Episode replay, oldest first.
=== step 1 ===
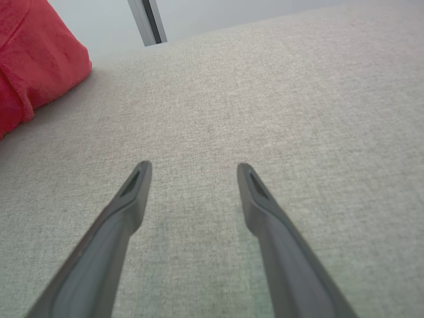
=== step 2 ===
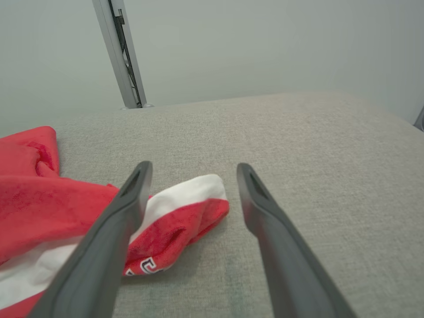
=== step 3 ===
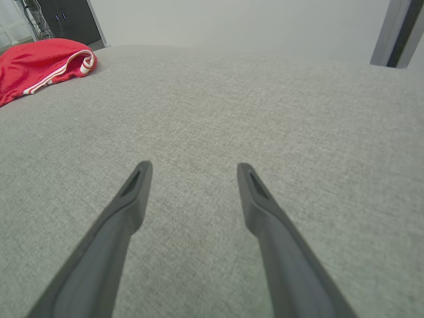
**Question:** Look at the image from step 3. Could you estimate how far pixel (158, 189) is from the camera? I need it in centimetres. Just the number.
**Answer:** 14.5

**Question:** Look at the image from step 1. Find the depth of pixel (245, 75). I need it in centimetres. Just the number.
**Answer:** 21.3

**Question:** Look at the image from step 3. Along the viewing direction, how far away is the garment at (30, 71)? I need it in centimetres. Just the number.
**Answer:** 33.6

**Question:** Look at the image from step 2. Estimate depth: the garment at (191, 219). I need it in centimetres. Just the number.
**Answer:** 12.2

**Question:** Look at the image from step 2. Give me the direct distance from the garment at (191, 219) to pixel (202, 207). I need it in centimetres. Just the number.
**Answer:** 1.1

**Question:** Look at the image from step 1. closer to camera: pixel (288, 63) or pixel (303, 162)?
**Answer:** pixel (303, 162)

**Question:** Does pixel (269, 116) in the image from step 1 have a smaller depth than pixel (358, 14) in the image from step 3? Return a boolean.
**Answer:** true

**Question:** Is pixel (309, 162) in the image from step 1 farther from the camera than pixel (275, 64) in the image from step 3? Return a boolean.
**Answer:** false

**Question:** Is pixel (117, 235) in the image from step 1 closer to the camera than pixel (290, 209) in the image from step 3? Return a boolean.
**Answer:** true

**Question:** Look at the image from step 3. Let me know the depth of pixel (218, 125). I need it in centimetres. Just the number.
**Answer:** 18.9

